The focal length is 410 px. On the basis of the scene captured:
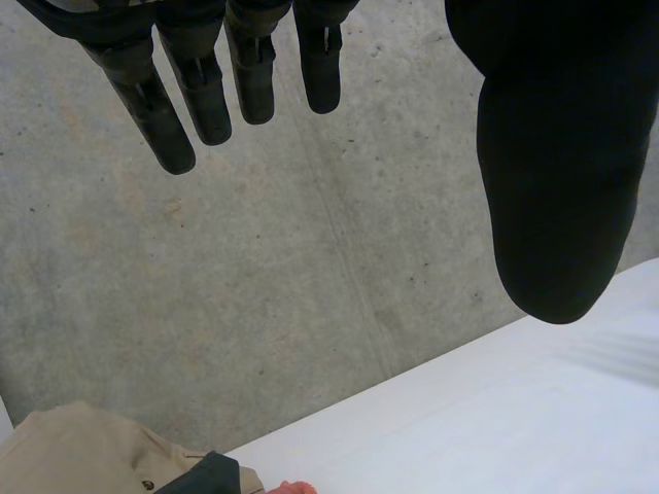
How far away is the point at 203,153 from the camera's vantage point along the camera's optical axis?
668mm

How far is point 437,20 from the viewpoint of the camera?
0.769 metres

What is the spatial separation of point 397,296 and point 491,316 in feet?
0.645

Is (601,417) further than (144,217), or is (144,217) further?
(144,217)

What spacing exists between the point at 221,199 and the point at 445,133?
1.416ft

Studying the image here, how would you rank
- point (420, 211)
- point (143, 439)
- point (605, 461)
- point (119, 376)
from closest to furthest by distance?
1. point (605, 461)
2. point (143, 439)
3. point (119, 376)
4. point (420, 211)

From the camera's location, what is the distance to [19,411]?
1.970 feet

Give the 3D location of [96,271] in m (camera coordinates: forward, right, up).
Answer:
(0.628, -0.367, -0.032)

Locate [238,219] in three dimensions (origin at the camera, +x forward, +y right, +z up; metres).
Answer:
(0.677, -0.154, 0.052)

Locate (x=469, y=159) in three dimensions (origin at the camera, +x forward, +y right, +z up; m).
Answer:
(0.774, 0.266, 0.176)

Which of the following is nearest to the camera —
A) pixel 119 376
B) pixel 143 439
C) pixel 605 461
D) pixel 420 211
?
pixel 605 461

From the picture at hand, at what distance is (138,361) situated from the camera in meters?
0.638

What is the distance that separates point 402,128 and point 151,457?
64.9 centimetres

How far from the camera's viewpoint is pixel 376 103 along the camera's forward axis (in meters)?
0.737

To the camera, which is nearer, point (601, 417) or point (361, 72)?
point (601, 417)

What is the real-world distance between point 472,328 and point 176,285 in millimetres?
538

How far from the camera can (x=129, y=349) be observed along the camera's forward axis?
635mm

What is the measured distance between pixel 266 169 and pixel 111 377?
16.33 inches

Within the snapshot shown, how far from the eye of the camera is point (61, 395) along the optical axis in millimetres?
613

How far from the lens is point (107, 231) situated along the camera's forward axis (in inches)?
24.94

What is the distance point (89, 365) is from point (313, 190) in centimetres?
45.5

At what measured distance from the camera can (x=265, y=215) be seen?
688 millimetres

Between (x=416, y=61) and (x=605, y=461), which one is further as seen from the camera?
(x=416, y=61)
